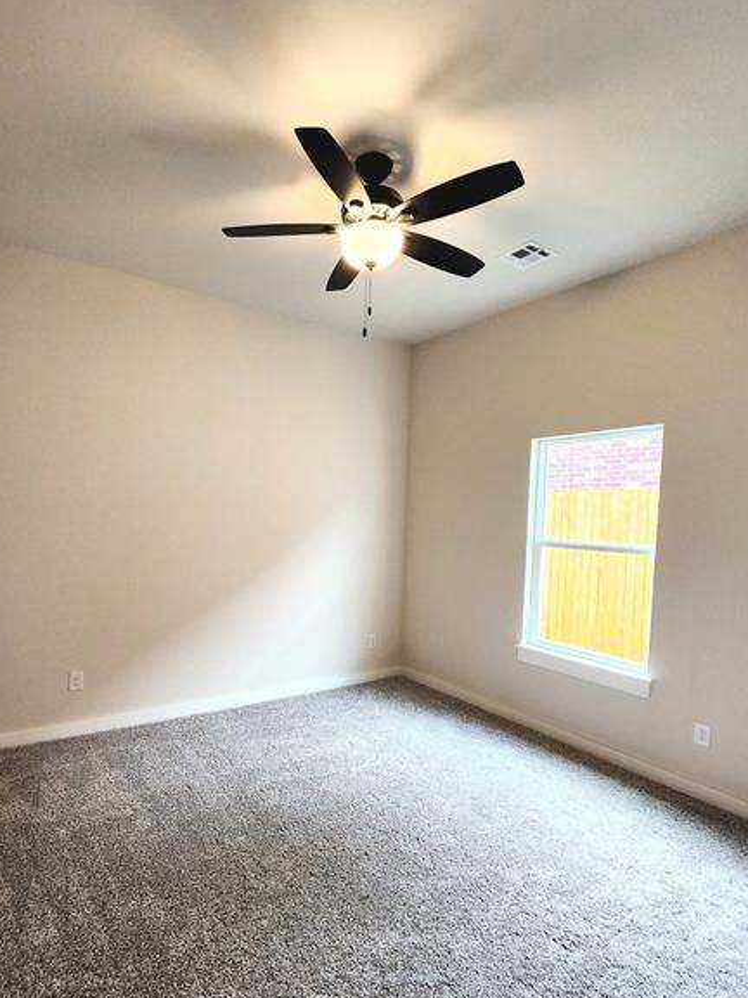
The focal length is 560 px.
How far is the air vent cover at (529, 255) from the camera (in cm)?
304.9
